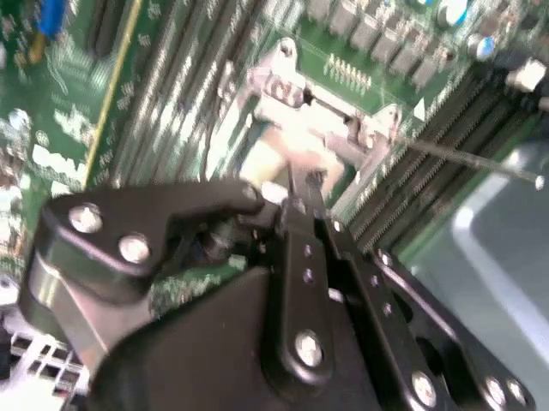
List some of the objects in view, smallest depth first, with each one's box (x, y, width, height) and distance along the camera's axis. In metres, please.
- black memory slot: [87, 0, 21, 57], 0.124 m
- blue plastic part: [39, 0, 27, 39], 0.125 m
- black memory slot: [94, 0, 32, 58], 0.126 m
- silver capacitor: [468, 33, 28, 29], 0.133 m
- black memory slot: [349, 73, 135, 165], 0.146 m
- black memory slot: [377, 100, 136, 147], 0.152 m
- green circuit board: [0, 0, 549, 303], 0.153 m
- grey metal panel: [407, 142, 142, 268], 0.155 m
- black memory slot: [358, 90, 139, 160], 0.156 m
- black memory slot: [390, 112, 138, 140], 0.176 m
- white plastic grid: [0, 274, 89, 137], 0.230 m

